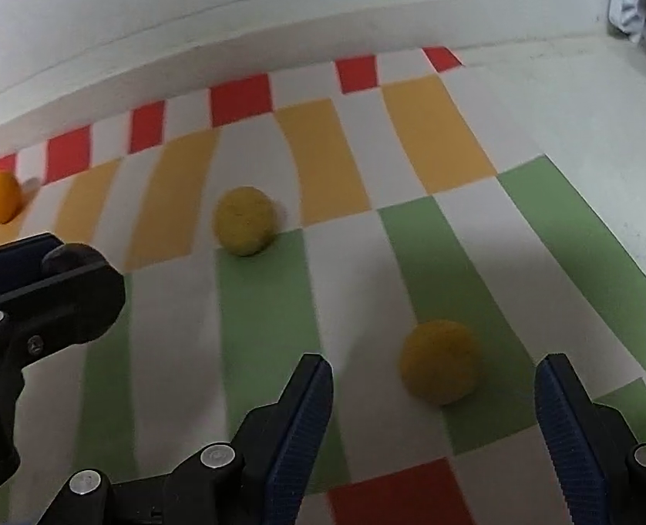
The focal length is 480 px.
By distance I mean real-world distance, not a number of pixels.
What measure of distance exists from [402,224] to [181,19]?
0.219 m

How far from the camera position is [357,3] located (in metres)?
0.292

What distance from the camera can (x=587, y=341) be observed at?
0.144m

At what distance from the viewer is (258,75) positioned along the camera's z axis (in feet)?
1.005

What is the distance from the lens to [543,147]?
22.0 centimetres

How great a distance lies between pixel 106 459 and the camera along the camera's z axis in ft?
0.503

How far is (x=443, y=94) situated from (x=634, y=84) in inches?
5.50

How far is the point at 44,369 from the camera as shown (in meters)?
0.186

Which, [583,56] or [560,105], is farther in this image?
[583,56]

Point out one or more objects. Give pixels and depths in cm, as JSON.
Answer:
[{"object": "small yellow fruit", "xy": [440, 361], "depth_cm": 13.5}]

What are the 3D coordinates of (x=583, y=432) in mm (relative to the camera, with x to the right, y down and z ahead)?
(48, 34, 77)

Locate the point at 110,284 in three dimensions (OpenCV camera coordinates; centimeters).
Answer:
(-6.4, 0.7, 13.2)

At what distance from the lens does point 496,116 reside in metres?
0.241

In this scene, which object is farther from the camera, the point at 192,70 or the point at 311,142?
the point at 192,70

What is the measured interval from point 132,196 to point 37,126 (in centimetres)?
13.1

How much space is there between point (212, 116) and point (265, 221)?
133 millimetres

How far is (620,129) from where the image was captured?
8.89 inches

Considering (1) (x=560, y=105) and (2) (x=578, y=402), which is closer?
(2) (x=578, y=402)
